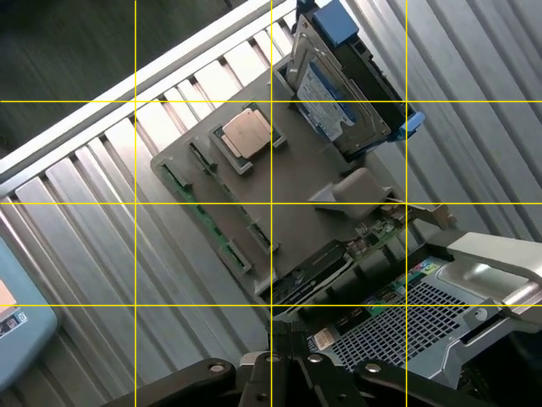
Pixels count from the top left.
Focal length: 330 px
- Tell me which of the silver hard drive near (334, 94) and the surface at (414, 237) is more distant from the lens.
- The surface at (414, 237).
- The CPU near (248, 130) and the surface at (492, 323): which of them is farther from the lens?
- The CPU near (248, 130).
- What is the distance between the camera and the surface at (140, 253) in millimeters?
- 376 mm.
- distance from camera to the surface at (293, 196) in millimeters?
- 370 mm.
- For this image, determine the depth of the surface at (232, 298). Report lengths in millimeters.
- 379 mm.
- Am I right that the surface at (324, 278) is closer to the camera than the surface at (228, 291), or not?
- Yep.
